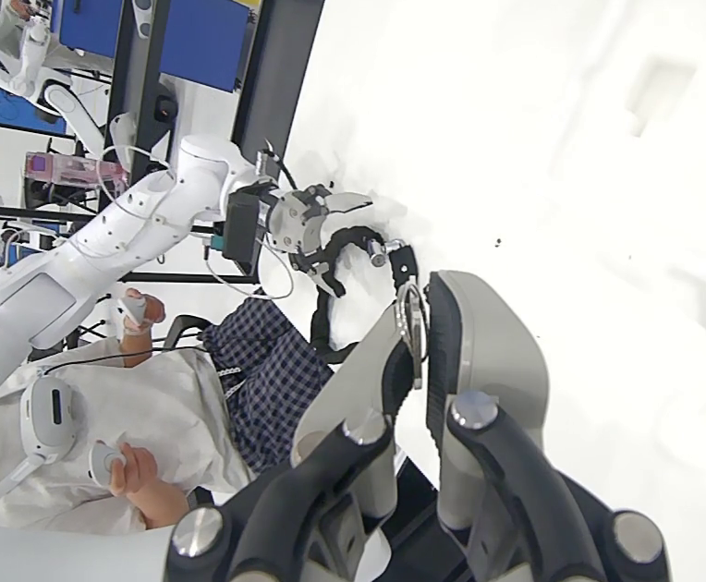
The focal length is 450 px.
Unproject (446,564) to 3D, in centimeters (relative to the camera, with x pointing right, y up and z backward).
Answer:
(17.9, -55.3, -83.9)

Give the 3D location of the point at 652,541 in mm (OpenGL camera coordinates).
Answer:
(45, -38, -57)

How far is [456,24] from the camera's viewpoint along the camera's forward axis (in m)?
0.485

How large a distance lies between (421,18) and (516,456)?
1.926 ft

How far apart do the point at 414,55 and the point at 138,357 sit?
0.888 m

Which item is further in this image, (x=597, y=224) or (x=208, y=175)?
(x=208, y=175)

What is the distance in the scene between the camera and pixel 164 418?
1003 millimetres

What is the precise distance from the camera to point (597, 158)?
12.84 inches

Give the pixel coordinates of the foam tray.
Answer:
(687, 1)

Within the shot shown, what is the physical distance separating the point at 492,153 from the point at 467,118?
57 millimetres

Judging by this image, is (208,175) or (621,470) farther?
(208,175)

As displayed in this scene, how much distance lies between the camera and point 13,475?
81.5 centimetres

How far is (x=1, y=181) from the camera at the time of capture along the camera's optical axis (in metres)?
3.803

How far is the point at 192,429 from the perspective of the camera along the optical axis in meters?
1.004

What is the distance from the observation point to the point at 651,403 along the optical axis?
12.38 inches

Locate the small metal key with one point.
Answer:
(414, 325)

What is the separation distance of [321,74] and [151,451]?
803 mm

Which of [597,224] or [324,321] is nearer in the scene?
[597,224]

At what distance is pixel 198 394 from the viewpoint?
105.3cm
